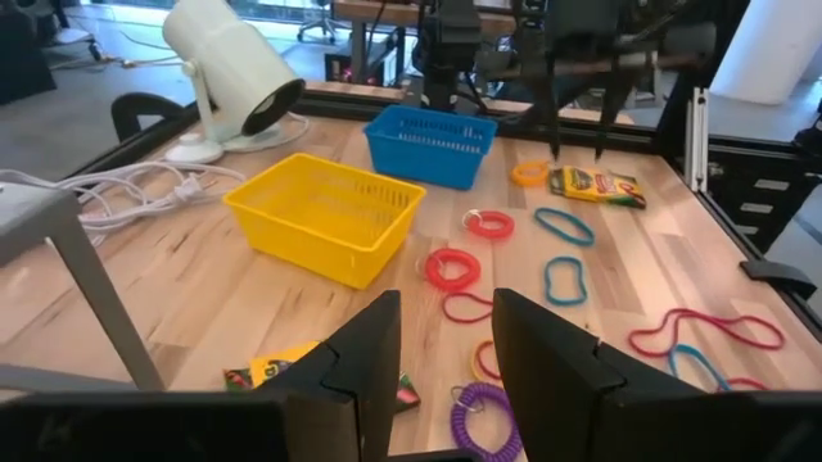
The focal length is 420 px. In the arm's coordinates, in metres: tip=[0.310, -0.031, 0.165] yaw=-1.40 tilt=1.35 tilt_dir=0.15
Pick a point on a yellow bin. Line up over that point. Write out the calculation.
Yellow bin: at (324, 212)
Where the gripper would land: below the picture
Gap right in the picture: about -0.096 m
Gap up in the picture: about 0.311 m
Picture right, in the arm's axes = (cos(yaw), sin(yaw)) = (cos(-1.40), sin(-1.40)) = (0.170, -0.985)
Picture up, in the arm's axes = (-sin(yaw), cos(yaw)) = (0.985, 0.170)
Move = gap right * picture right + gap up * picture up = -0.096 * (0.170, -0.985) + 0.311 * (0.985, 0.170) = (0.290, 0.147) m
Target = tip + move = (0.310, -0.031) + (0.290, 0.147) = (0.600, 0.116) m
Length of the move = sqrt(0.290^2 + 0.147^2) = 0.325 m
Lined up before moving (within 0.02 m)? 0.325 >= 0.02, so no
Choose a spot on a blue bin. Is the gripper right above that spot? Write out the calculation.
Blue bin: at (429, 145)
Where the gripper would land: below the picture
Gap right in the picture: about 0.016 m
Gap up in the picture: about 0.389 m
Picture right, in the arm's axes = (cos(yaw), sin(yaw)) = (cos(-1.40), sin(-1.40)) = (0.170, -0.985)
Picture up, in the arm's axes = (-sin(yaw), cos(yaw)) = (0.985, 0.170)
Move = gap right * picture right + gap up * picture up = 0.016 * (0.170, -0.985) + 0.389 * (0.985, 0.170) = (0.386, 0.050) m
Target = tip + move = (0.310, -0.031) + (0.386, 0.050) = (0.696, 0.019) m
Length of the move = sqrt(0.386^2 + 0.050^2) = 0.389 m
Lined up (within 0.02 m)? 0.389 >= 0.02, so no
